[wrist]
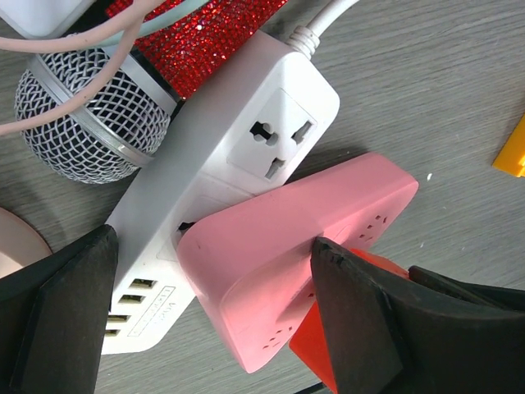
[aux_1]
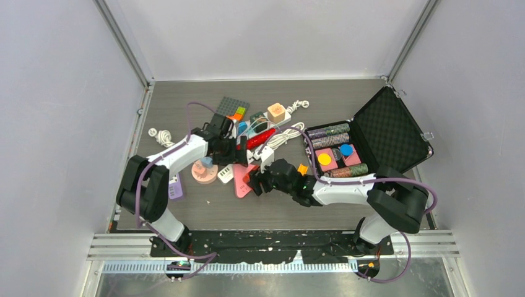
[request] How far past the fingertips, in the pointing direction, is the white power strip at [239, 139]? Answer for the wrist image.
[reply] Approx. 0.019 m.
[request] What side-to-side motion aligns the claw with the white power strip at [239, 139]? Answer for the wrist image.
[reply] Best guess: 0.008 m to the right.
